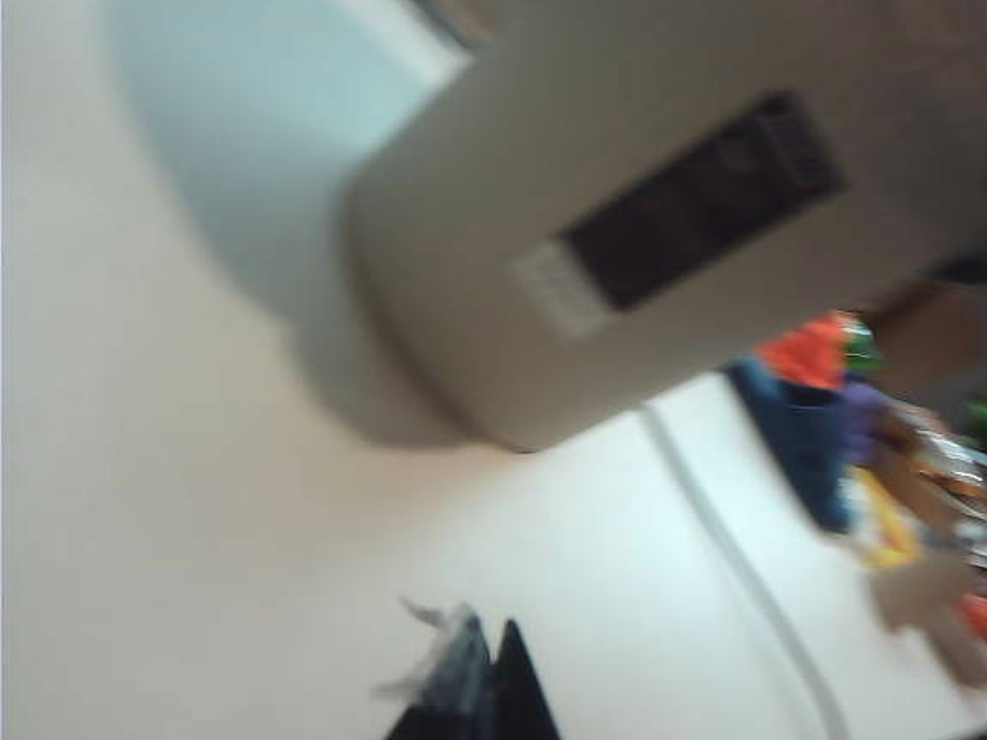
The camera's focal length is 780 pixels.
the trash can horizontal side vs hand	right
fingertip approach offset of the trash can	22 cm
